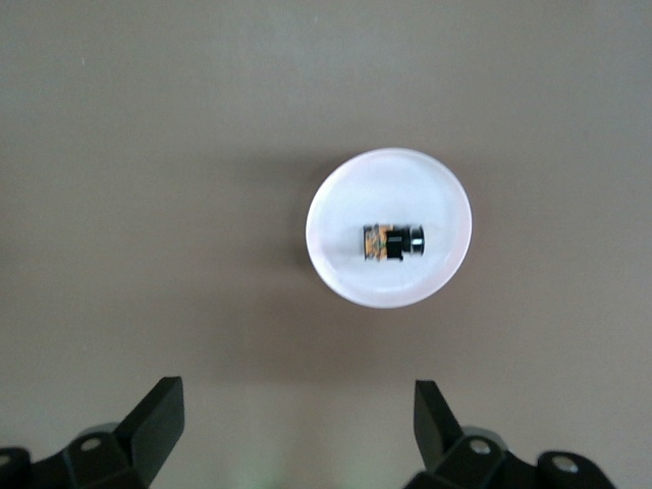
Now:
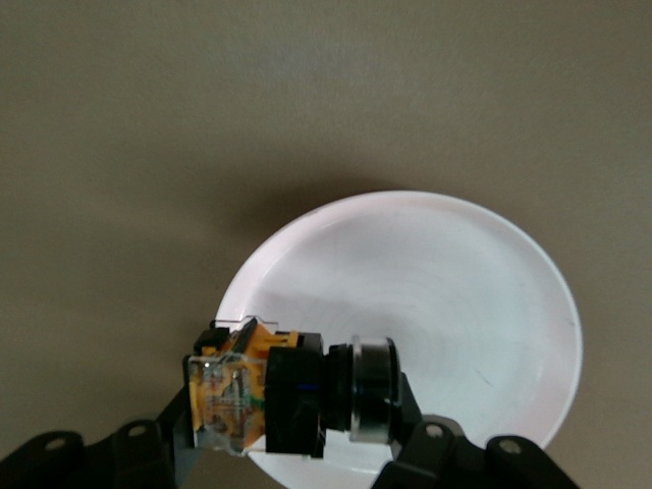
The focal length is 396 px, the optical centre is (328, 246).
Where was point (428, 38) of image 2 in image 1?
[360, 88]
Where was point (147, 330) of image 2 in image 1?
[277, 251]
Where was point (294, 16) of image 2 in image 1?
[303, 97]
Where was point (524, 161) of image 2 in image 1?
[418, 124]
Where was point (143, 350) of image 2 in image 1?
[278, 262]
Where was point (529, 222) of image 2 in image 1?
[430, 149]
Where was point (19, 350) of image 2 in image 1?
[224, 278]
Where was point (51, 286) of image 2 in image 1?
[231, 244]
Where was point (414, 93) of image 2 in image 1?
[361, 112]
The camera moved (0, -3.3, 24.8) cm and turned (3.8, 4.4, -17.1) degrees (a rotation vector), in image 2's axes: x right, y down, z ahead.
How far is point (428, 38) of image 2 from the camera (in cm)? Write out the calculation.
Same point in image 1: (360, 88)
Lens distortion: small
With the camera's turn undone = (360, 88) rotated by (-3.8, -4.4, 17.1) degrees = (369, 130)
Shift in y = 130 - 38 = 92 px
Pixels from centre = 130 - 246 = -116 px
Depth = (focal length * move down - pixels from centre * move ahead) / shift = (396 * (-3.3) - (-116) * 24.8) / 92 = (-1306.8 - (-2876.8)) / 92 = 1570 / 92 = 17.1 cm
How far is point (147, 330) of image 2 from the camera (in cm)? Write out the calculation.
Same point in image 1: (277, 251)
Lens distortion: small
With the camera's turn undone = (277, 251) rotated by (-3.8, -4.4, 17.1) degrees = (243, 257)
Shift in x = 243 - 147 = 96 px
Pixels from centre = 243 - 328 = -85 px
Depth = (focal length * move right - pixels from centre * move ahead) / shift = (396 * 0 - (-85) * 24.8) / 96 = (0 - (-2108)) / 96 = 2108 / 96 = 22.0 cm
